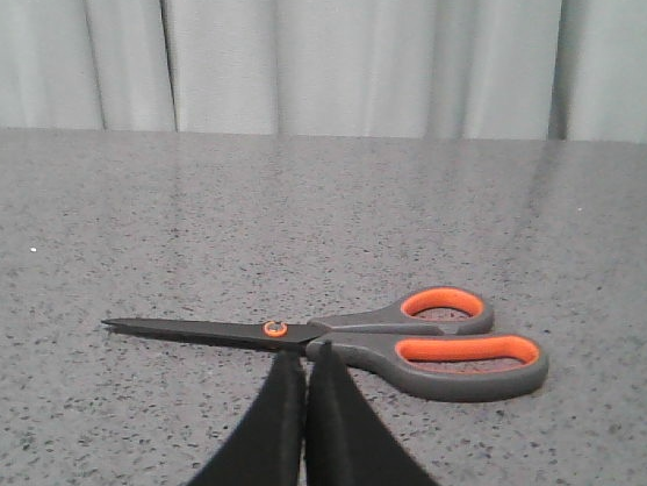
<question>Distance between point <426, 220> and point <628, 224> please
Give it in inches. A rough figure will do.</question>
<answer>6</answer>
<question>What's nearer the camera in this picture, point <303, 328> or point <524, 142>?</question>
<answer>point <303, 328></answer>
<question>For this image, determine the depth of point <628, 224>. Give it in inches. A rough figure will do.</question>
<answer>17</answer>
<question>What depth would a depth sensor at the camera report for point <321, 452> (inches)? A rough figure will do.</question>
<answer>3</answer>
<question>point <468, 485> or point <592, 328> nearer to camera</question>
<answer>point <468, 485></answer>
